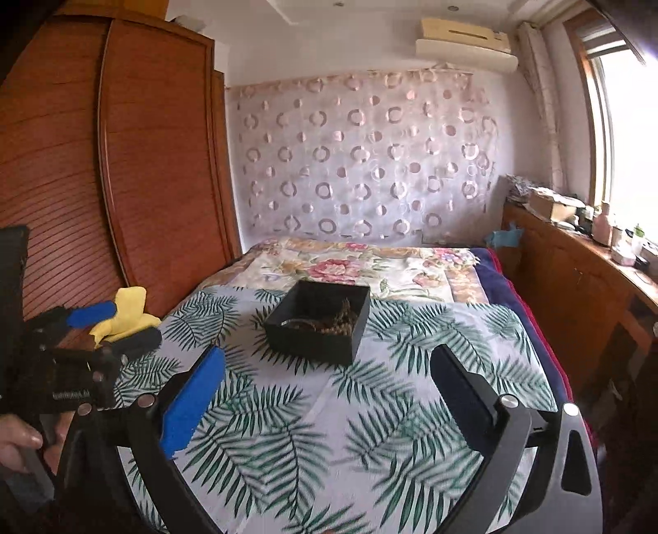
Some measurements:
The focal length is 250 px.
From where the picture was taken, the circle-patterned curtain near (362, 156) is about 75.6 in away.
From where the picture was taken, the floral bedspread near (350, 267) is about 50.9 in away.
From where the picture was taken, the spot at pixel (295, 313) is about 16.9 in away.
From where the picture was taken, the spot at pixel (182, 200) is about 41.6 in away.
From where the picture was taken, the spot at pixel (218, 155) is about 49.4 in away.
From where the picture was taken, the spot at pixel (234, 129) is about 78.6 in away.
